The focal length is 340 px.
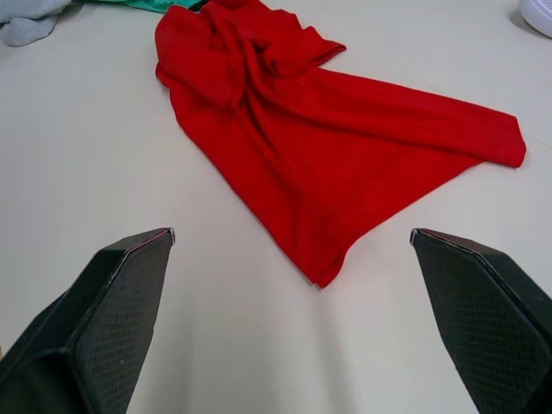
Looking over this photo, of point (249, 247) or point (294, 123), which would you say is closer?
point (249, 247)

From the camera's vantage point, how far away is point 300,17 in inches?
17.01

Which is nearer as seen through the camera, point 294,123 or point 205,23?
point 294,123

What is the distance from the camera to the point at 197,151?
28.9cm

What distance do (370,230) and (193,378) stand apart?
136 mm

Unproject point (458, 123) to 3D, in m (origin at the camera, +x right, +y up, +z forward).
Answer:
(0.148, 0.065, 0.273)

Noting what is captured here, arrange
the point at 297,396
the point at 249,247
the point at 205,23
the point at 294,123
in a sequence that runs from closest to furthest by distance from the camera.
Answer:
the point at 297,396
the point at 249,247
the point at 294,123
the point at 205,23

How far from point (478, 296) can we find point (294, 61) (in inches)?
12.35

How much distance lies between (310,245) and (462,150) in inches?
5.69

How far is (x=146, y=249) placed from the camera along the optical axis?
0.265ft

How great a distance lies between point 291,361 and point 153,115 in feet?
0.862

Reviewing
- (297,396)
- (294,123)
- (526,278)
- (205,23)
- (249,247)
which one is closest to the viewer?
(526,278)

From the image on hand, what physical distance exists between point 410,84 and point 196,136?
0.664ft

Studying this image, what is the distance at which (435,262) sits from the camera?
91 mm

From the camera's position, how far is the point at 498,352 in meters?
0.065

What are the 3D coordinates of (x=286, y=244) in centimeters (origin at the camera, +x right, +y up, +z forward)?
(0.6, -2.6, 21.8)

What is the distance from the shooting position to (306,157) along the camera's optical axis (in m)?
0.269

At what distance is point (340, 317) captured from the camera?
189 mm

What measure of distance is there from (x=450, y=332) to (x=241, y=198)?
18.2 cm

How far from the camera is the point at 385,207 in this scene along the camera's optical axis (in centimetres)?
23.2

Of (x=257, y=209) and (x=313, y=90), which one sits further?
(x=313, y=90)

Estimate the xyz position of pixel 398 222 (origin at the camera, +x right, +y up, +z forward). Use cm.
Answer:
(8.1, -1.2, 22.4)

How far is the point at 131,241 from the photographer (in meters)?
0.081
